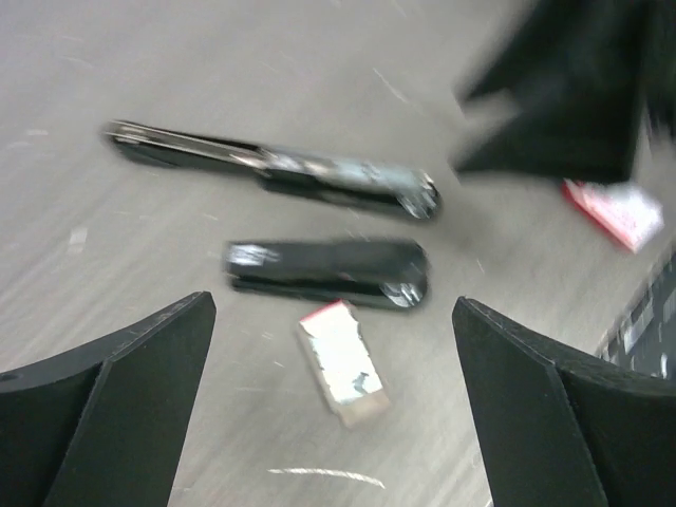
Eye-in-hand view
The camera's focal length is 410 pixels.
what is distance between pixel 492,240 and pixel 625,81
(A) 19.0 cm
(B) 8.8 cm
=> A
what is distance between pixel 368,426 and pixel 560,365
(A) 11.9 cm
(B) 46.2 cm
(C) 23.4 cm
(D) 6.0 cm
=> C
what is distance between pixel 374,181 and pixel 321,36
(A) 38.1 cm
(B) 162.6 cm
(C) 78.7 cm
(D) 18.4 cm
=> D
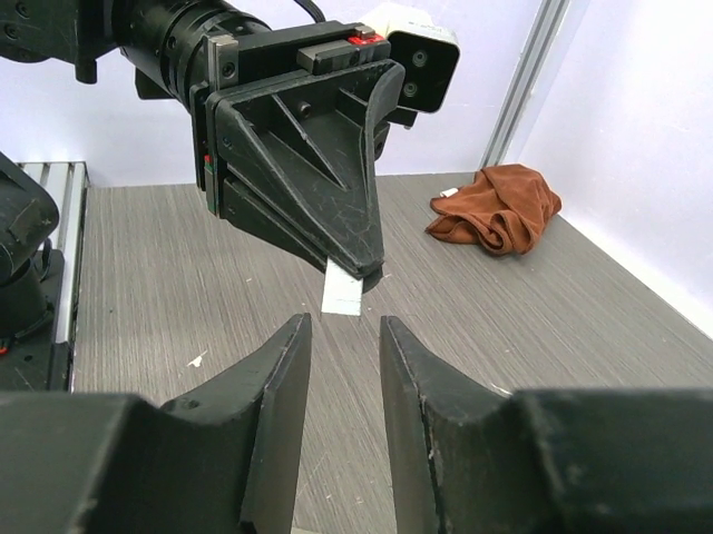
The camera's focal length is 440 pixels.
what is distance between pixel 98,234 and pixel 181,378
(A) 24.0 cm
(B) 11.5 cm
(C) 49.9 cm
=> A
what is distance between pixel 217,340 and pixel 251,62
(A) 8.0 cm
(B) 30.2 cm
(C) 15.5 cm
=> B
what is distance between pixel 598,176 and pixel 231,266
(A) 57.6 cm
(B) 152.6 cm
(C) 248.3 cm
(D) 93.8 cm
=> A
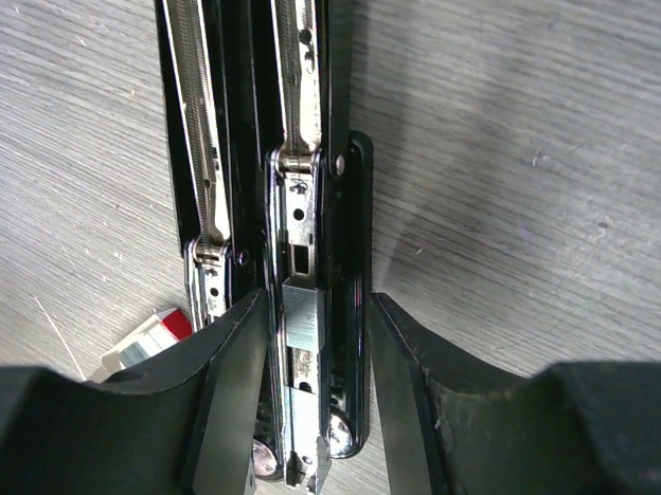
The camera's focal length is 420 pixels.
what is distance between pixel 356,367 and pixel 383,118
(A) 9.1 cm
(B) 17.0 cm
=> A
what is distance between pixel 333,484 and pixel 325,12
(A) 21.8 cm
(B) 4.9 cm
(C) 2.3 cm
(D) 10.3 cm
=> A
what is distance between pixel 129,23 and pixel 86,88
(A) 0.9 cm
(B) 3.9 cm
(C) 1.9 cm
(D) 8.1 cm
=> B
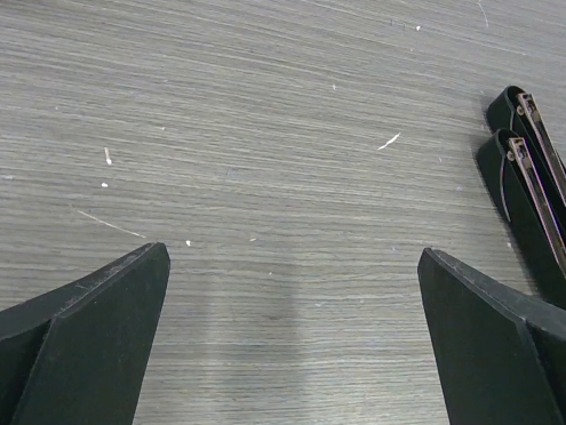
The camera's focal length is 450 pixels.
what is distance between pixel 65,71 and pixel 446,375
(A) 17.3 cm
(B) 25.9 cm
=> B
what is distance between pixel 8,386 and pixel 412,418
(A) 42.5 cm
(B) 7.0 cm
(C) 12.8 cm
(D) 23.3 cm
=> D
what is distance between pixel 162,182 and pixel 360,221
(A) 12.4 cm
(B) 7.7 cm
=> A
